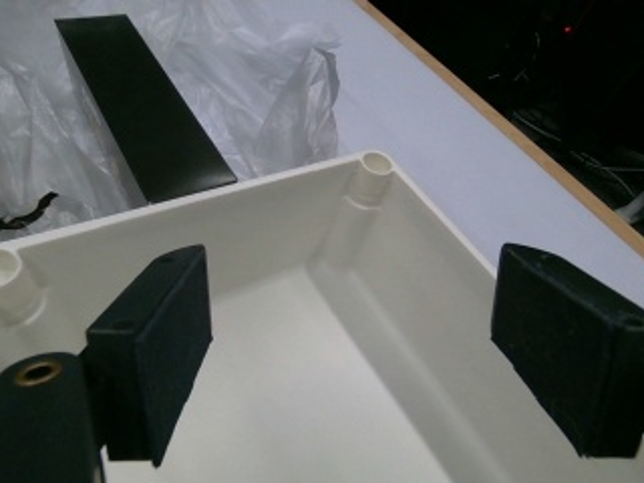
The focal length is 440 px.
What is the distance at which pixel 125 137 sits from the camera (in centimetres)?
23.4

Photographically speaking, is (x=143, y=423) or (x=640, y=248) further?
(x=640, y=248)

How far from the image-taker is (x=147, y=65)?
276 mm

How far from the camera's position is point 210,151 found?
24.0cm

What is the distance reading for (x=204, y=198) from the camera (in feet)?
0.614

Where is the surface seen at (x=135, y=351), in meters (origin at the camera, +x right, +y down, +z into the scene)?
(-0.028, 0.016, 0.064)

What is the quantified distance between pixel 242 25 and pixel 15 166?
0.221 m

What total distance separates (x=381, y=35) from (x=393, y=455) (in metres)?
0.450

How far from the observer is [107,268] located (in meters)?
0.181

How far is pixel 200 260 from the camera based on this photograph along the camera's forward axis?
0.300 feet

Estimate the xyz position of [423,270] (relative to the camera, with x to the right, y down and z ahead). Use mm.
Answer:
(53, 15, 231)

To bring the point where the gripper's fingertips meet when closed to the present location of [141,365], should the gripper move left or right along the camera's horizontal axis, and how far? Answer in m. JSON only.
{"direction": "left", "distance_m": 0.034}

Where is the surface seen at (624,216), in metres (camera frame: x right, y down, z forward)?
(1.112, -0.092, 1.617)

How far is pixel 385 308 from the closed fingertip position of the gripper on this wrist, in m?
0.157

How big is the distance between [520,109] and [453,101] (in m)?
1.576

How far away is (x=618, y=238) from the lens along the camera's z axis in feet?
1.256

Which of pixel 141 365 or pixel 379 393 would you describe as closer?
pixel 141 365

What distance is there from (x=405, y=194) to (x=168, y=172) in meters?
0.124

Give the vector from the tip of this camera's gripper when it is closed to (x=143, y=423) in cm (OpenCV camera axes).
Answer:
(-3.4, 2.0, -4.6)

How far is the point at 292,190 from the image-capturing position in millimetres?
216

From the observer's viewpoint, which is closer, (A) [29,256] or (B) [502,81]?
(A) [29,256]

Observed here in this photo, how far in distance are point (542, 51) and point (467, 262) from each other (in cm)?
205.7

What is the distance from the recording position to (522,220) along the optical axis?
14.30 inches

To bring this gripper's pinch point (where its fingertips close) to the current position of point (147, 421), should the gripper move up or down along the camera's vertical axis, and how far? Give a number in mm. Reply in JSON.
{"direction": "down", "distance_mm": 19}

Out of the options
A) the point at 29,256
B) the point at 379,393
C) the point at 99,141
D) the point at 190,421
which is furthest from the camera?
the point at 99,141

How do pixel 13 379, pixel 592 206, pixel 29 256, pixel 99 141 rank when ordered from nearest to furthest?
pixel 13 379, pixel 29 256, pixel 99 141, pixel 592 206

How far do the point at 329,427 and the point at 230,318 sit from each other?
0.254 ft
